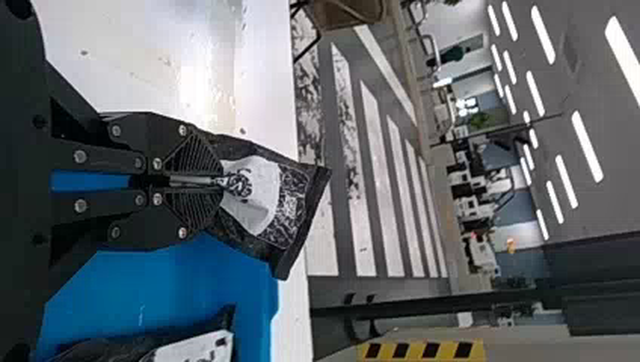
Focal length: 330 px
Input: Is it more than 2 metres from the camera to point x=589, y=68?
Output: yes
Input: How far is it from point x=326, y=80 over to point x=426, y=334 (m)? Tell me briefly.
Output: roughly 2.16 metres
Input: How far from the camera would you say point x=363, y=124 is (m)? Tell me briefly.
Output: 3.51 metres, roughly.
